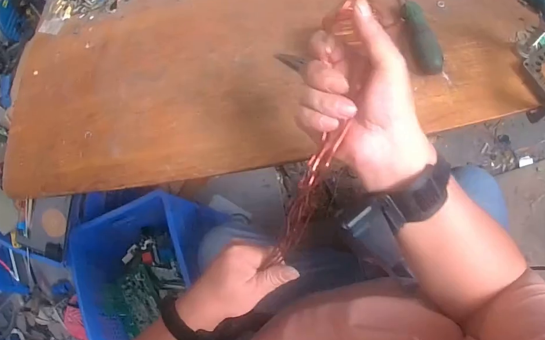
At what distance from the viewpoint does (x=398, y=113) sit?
239 mm

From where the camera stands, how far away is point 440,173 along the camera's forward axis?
254 millimetres

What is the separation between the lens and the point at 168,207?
82.3 cm

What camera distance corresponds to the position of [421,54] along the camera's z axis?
404 millimetres

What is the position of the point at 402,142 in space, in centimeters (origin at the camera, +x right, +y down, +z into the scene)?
(9.3, -1.9, 24.6)

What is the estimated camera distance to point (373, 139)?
0.812ft

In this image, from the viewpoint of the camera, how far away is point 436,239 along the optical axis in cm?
26.5

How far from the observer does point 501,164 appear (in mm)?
982

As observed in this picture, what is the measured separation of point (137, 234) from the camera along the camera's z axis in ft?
3.49

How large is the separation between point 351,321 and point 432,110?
0.855ft

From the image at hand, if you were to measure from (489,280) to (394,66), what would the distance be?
207 millimetres

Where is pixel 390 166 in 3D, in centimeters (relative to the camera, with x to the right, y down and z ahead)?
(8.6, -0.1, 25.1)

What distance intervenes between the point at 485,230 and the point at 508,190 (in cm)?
85.5

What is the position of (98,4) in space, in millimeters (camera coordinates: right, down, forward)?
(-374, -310, 614)

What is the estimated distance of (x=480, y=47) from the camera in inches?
15.47

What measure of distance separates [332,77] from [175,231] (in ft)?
2.19

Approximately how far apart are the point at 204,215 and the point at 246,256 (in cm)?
65.5
